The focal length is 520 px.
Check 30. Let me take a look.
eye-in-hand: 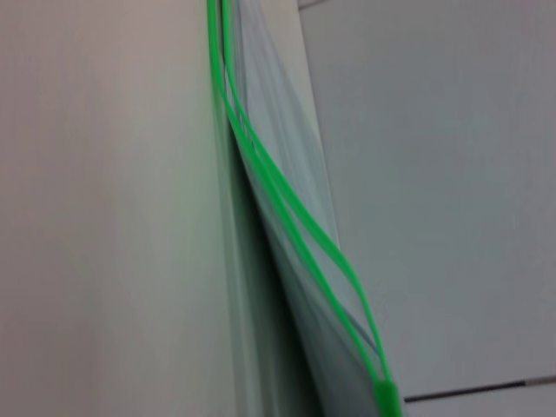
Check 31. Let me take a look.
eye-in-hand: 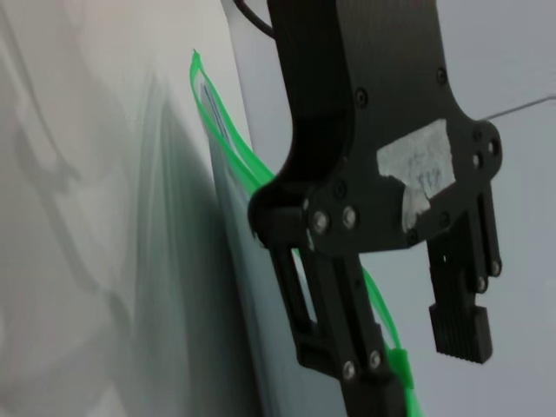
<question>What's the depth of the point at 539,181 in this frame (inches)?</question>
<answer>18.9 inches</answer>
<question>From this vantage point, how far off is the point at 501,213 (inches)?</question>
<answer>18.7 inches</answer>
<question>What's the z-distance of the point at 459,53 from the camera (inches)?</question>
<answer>22.1 inches</answer>
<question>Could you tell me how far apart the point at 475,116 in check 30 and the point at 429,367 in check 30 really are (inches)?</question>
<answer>8.4 inches</answer>
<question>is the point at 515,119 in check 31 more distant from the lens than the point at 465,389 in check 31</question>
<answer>yes</answer>
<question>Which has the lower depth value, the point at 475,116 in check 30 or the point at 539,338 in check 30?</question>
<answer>the point at 539,338 in check 30</answer>
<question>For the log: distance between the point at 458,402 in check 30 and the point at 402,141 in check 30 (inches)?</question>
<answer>8.5 inches</answer>
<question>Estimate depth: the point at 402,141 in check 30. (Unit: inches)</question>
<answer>18.3 inches</answer>
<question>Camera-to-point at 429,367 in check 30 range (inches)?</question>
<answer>15.9 inches</answer>
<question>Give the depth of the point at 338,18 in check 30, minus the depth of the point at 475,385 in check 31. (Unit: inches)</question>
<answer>3.5 inches</answer>
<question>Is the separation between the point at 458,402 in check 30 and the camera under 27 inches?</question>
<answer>yes</answer>
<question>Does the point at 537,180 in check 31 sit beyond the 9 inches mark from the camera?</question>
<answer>yes</answer>
